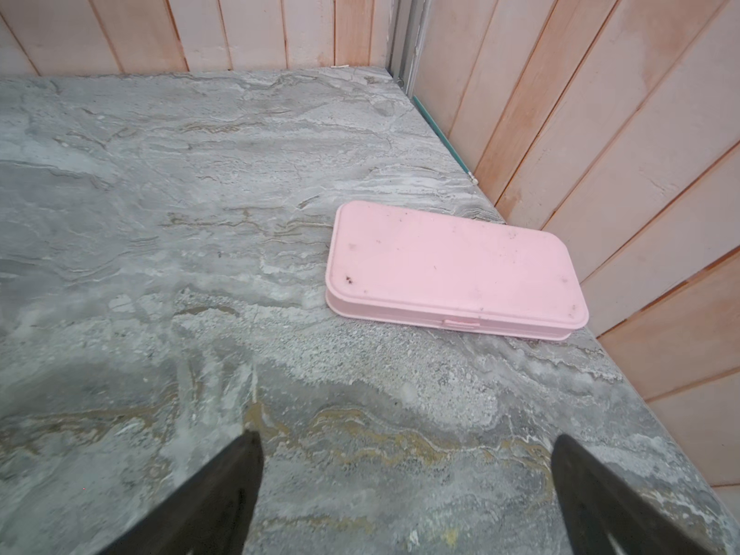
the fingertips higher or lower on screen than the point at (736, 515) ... higher
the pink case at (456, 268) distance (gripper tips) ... 16.1 cm
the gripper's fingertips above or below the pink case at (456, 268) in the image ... below
